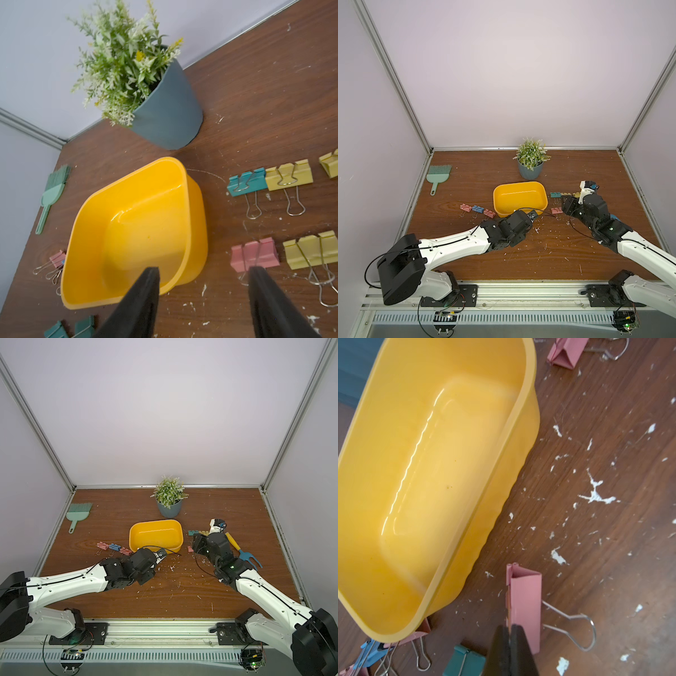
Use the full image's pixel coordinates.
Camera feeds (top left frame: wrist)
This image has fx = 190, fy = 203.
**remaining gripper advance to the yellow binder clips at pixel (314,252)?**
7.5 cm.

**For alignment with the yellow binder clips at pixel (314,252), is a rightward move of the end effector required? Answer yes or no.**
Yes.

